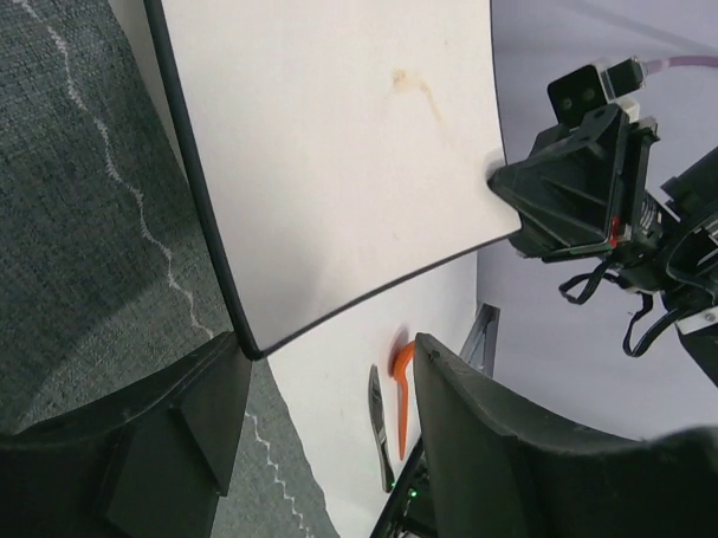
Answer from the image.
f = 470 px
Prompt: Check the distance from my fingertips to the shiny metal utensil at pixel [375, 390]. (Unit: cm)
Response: 23.6cm

